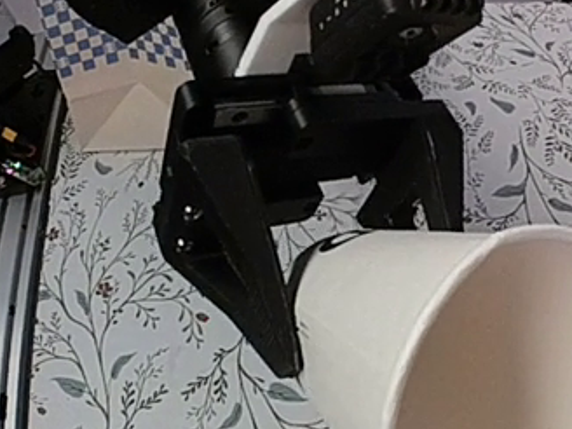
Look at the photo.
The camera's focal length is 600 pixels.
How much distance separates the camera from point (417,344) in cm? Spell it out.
twelve centimetres
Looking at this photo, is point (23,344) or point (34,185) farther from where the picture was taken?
point (34,185)
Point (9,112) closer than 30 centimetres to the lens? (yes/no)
no
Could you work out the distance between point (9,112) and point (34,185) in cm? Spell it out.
nine centimetres
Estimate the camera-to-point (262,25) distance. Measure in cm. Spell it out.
twenty-one centimetres
